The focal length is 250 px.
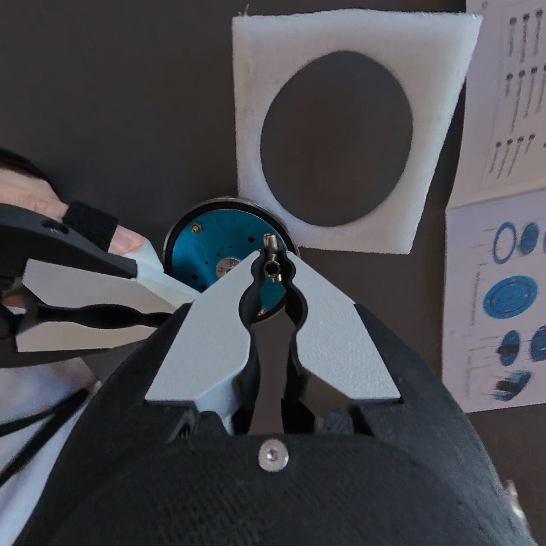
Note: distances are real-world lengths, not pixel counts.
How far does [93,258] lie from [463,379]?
304mm

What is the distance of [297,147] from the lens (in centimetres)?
16.4

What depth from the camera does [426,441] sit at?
0.054 m

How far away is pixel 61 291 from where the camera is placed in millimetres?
119

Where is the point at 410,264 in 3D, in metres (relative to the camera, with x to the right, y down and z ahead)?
(0.105, -0.006, 0.193)

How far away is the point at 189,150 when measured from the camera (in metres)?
0.169

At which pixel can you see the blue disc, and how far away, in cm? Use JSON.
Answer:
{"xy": [200, 257], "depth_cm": 17.2}

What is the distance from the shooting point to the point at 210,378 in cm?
6.8

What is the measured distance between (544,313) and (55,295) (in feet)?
1.091

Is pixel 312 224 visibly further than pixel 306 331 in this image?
Yes

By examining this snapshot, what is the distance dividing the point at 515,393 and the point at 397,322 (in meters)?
0.147

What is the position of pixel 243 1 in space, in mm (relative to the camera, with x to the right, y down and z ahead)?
(-16, -144, 139)

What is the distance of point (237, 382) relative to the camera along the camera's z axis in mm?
69

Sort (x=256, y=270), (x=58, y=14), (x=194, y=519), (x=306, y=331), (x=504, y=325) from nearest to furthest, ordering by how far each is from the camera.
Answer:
(x=194, y=519), (x=306, y=331), (x=256, y=270), (x=58, y=14), (x=504, y=325)

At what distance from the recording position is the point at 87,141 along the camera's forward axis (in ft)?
0.557

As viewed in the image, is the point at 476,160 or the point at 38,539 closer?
the point at 38,539

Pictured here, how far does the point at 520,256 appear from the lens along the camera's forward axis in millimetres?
185

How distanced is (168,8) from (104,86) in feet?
0.185

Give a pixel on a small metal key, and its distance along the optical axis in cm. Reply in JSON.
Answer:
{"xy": [270, 266], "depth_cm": 13.5}
